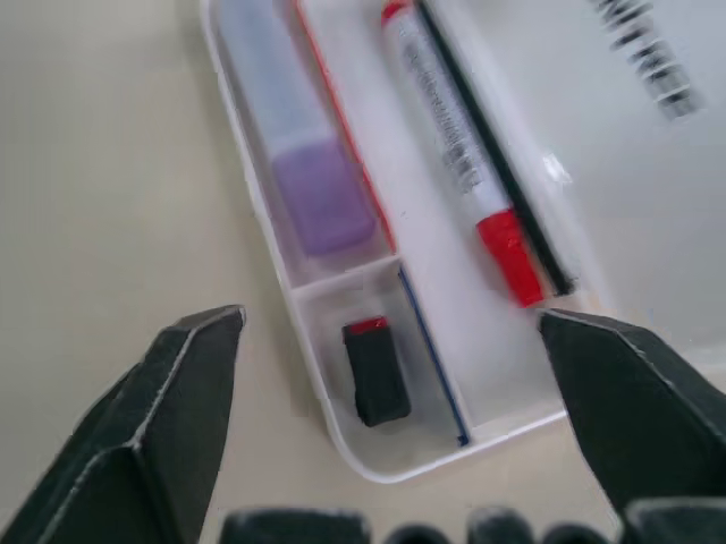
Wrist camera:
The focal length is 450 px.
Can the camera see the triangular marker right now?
No.

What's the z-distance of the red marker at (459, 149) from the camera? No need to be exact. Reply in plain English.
The red marker at (459, 149) appears at a camera distance of 0.16 metres.

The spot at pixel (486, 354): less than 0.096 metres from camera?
No.

